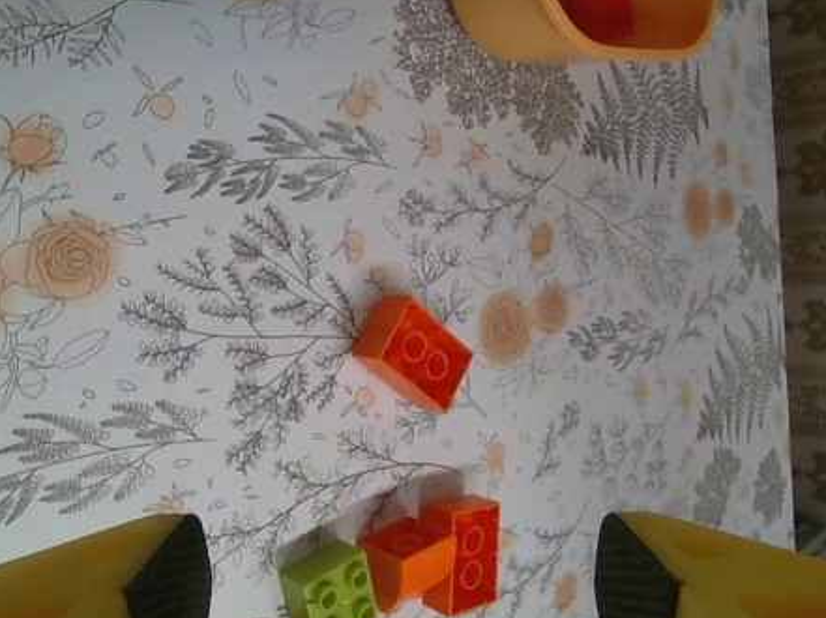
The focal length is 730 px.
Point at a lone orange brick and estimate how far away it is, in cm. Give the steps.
Pixel: (411, 351)
Edges: (367, 316), (460, 386)
Span in the image = sqrt((460 - 367)**2 + (386 - 316)**2) = 116 px
Real span ~ 5.3 cm
Depth = focal length * real span / span in the image = 730 * 5.3 / 116 = 33.4 cm
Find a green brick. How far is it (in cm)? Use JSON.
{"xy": [330, 592], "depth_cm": 28.8}
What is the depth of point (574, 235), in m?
0.421
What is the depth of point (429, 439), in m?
0.349
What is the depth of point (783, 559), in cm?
7.5
